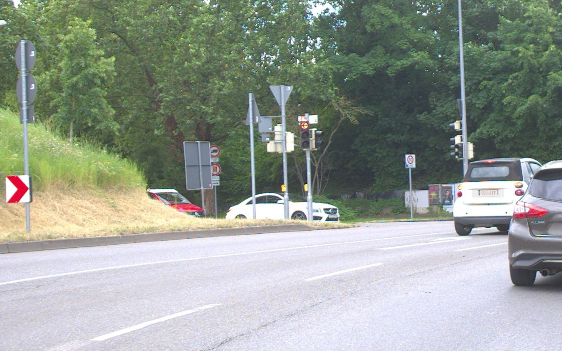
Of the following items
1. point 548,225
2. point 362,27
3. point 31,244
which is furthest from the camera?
point 362,27

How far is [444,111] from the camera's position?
7214 cm

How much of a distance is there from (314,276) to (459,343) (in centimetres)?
646

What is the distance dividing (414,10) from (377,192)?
33.3 ft

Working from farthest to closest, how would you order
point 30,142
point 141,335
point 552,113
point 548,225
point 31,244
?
point 552,113
point 30,142
point 31,244
point 548,225
point 141,335

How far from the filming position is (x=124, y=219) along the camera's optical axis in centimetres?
3204

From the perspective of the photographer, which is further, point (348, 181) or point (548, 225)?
point (348, 181)

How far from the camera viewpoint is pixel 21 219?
28600 mm

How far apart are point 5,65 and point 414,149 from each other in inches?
870

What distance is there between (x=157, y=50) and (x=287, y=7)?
9838mm

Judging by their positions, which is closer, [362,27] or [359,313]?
[359,313]

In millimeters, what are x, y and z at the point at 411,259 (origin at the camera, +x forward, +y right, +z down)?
(21257, 2015, 1283)

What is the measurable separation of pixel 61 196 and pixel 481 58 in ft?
112

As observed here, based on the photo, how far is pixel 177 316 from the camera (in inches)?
528

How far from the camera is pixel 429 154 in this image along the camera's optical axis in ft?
229

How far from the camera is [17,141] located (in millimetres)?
31536

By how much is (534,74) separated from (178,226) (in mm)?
33729

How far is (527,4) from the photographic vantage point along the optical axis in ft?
204

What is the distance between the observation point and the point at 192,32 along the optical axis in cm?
6319

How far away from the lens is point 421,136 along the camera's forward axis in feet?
225

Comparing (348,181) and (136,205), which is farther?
(348,181)

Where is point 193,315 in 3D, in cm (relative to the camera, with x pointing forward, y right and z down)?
(1355, -85, 136)

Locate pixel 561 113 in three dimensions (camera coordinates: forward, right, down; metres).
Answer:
(59.56, 12.16, -2.65)
